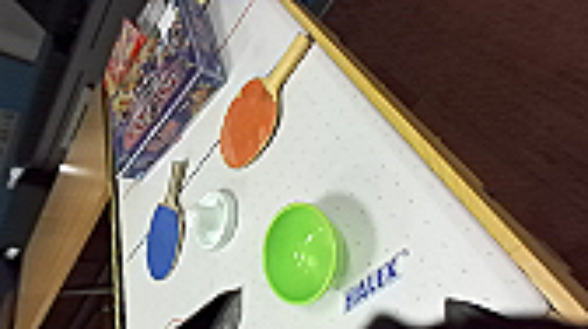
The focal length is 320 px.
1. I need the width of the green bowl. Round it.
around 3 inches
